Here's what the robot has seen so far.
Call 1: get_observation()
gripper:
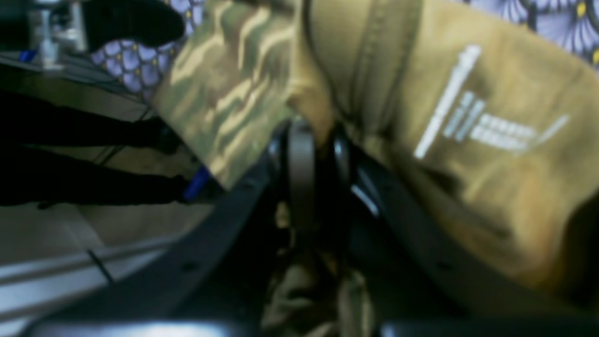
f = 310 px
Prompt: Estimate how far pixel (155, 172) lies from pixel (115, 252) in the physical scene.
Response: around 1210 mm

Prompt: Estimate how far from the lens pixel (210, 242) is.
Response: around 66 mm

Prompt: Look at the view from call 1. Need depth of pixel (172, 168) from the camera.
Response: around 1348 mm

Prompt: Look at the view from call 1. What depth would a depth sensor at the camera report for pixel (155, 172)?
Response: around 1394 mm

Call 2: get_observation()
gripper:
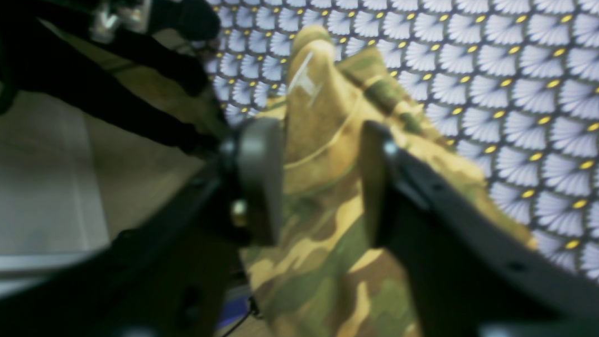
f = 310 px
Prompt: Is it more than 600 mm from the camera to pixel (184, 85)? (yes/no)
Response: yes

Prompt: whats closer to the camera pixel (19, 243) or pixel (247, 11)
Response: pixel (247, 11)

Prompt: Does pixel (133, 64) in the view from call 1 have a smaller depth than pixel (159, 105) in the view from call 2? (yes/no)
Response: yes

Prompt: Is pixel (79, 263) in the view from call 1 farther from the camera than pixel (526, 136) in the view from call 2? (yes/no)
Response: yes

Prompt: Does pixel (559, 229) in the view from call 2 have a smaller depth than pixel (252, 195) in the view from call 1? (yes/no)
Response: no

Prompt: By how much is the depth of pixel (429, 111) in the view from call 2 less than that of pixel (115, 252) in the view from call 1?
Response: 44 mm

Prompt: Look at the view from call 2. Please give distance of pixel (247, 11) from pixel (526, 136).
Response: around 293 mm

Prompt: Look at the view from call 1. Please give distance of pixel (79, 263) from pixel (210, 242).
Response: around 250 mm

